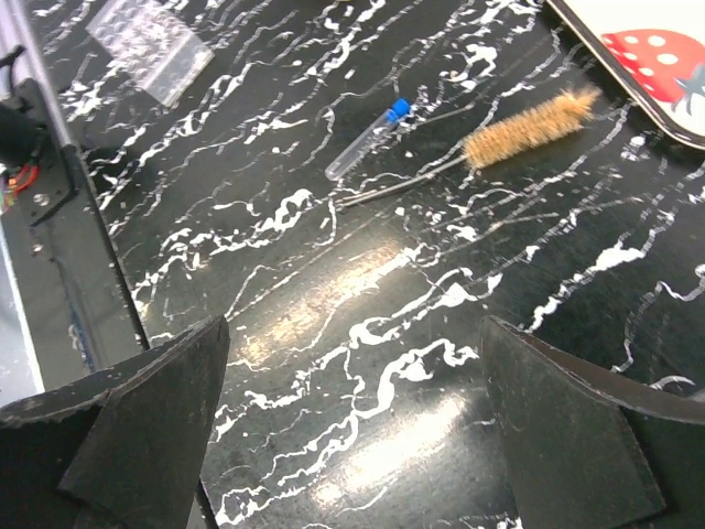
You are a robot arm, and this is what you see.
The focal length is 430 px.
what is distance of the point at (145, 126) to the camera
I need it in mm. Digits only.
459

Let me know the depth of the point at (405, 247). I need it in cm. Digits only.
33.5

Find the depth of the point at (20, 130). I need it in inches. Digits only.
18.6

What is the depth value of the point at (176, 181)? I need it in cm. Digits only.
42.8

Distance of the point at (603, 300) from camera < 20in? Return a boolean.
True

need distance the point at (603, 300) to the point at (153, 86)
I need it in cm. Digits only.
44.2

